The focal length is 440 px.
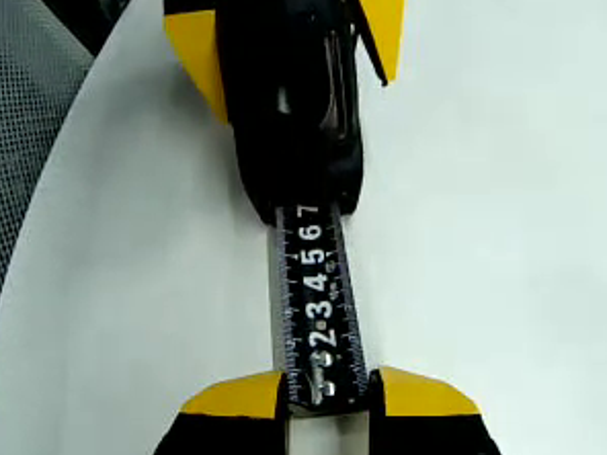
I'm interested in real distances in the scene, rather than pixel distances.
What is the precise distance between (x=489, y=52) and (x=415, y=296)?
161 mm

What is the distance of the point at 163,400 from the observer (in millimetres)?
134

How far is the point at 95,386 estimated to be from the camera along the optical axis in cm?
13.8

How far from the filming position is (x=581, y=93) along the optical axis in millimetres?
196

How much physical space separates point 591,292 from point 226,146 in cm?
16.9

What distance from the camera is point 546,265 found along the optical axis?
0.146 metres

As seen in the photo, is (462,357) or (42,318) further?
(42,318)

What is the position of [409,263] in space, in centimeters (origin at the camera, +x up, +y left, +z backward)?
(-1.4, -3.8, -15.4)

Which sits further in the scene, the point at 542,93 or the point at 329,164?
the point at 542,93

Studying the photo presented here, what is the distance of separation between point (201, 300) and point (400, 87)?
14.2 cm

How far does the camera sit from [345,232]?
16.5 cm

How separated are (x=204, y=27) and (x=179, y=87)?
0.310ft

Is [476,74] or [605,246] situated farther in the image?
[476,74]

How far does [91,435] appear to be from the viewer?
12.7 centimetres

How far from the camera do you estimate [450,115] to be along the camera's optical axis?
0.195 m

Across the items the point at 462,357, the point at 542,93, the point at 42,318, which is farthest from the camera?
the point at 542,93

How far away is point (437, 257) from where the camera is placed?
0.154 meters

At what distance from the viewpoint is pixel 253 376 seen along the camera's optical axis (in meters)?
0.106

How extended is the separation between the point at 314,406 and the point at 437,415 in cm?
4.3

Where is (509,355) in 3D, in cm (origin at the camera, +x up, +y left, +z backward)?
(-4.5, -6.7, -13.0)

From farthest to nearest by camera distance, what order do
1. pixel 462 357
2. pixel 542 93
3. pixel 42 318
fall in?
pixel 542 93 → pixel 42 318 → pixel 462 357

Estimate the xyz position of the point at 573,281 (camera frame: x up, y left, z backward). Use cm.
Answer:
(-2.4, -10.0, -14.0)
